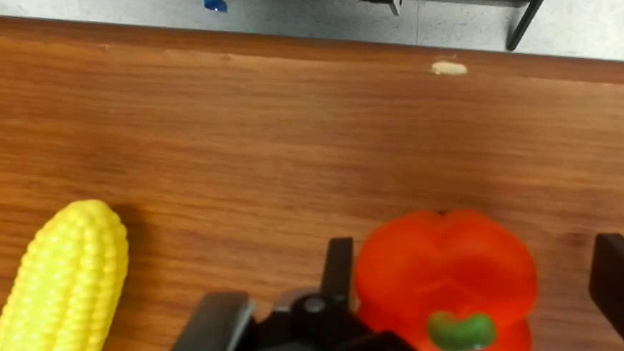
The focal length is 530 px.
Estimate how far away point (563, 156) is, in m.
0.178
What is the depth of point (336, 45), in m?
0.182
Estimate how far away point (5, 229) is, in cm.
19.9
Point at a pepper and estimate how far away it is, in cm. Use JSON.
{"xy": [448, 276], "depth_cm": 13.7}
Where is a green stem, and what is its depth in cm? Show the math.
Location: (462, 331)
Opposite edges: (428, 331), (496, 335)
Apparent span = sqrt((496 - 428)**2 + (335 - 331)**2) = 68 px
True span ~ 1.6 cm
Depth = focal length * true span / apparent span = 530 * 1.6 / 68 = 12.5 cm
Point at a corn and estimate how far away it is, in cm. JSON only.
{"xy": [57, 320], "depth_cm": 17.4}
